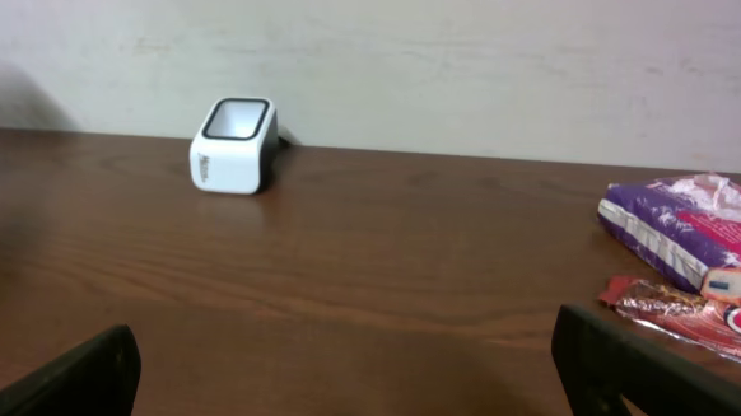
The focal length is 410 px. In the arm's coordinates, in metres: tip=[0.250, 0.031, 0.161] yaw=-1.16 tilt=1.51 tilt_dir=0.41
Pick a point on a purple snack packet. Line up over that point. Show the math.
Purple snack packet: at (675, 216)
Where the gripper would land: below the image
Offset right in the image ≈ 0.296 m
Offset up in the image ≈ 0.245 m
Image right, in the arm's axes = (cos(yaw), sin(yaw)) = (cos(-1.16), sin(-1.16)) = (0.399, -0.917)
Image up, in the arm's axes = (-sin(yaw), cos(yaw)) = (0.917, 0.399)
Move = offset right × image right + offset up × image up = 0.296 × (0.399, -0.917) + 0.245 × (0.917, 0.399) = (0.343, -0.174) m
Goal = tip + move = (0.250, 0.031) + (0.343, -0.174) = (0.593, -0.143) m
Distance to move = √(0.343² + (-0.174)²) = 0.385 m
Lined up before moving (within 0.02 m)? 0.385 ≥ 0.02, so no
